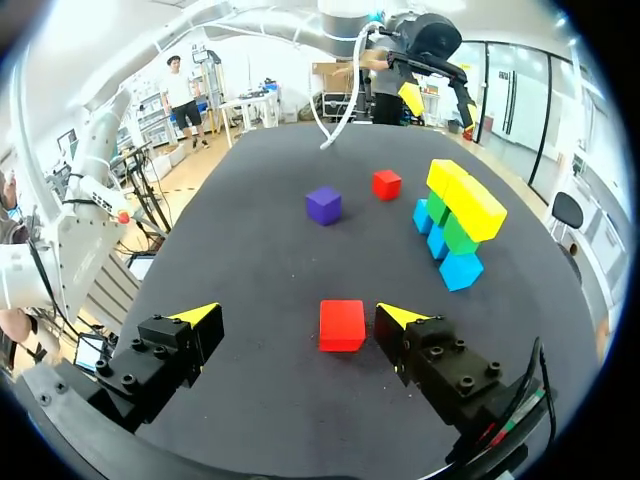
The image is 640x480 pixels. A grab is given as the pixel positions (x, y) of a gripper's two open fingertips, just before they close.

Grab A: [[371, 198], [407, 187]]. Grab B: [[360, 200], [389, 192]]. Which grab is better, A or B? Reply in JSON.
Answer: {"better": "A", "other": "finger_hits_object"}

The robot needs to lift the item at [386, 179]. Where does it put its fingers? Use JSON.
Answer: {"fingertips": [[366, 193], [404, 185]]}

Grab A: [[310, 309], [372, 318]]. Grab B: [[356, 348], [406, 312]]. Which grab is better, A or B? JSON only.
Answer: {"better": "A", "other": "finger_hits_object"}

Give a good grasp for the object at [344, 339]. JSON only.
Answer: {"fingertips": [[306, 331], [373, 330]]}

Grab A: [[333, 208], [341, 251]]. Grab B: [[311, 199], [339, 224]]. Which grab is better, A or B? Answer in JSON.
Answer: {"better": "B", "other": "finger_hits_object"}

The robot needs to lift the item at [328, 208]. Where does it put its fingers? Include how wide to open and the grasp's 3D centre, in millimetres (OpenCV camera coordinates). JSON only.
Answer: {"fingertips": [[305, 200], [343, 224]], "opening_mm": 66, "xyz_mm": [19, -26, 253]}

